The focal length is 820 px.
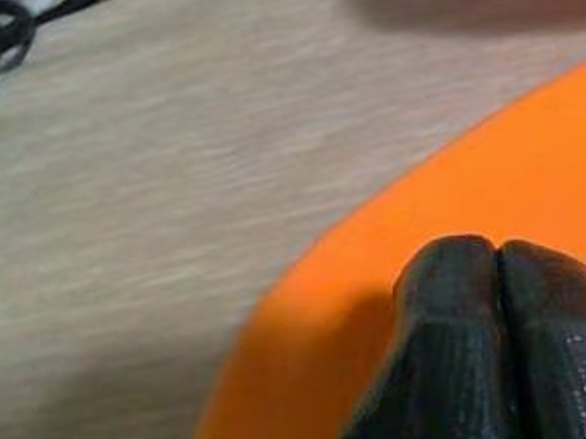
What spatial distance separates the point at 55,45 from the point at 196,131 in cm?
10.4

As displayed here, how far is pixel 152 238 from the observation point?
0.637 feet

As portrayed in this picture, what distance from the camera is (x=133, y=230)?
200 mm

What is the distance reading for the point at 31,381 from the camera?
17.2 cm

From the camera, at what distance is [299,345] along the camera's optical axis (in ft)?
0.44

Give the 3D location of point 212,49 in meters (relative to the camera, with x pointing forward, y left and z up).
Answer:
(0.260, 0.024, 0.052)

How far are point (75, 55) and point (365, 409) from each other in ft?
0.80

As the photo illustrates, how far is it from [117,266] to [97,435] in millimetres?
47

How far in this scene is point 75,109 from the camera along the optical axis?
260mm

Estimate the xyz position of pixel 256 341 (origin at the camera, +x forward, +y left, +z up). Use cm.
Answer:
(13.8, 0.6, -2.0)

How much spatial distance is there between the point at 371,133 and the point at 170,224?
5.1 centimetres

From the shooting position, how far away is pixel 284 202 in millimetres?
186

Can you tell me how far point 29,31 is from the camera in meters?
0.31

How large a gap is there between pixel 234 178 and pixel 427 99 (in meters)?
0.05

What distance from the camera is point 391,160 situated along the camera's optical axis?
183 millimetres

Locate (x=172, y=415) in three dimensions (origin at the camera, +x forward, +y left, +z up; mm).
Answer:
(149, 21, -35)

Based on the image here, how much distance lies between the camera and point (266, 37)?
25.3 cm
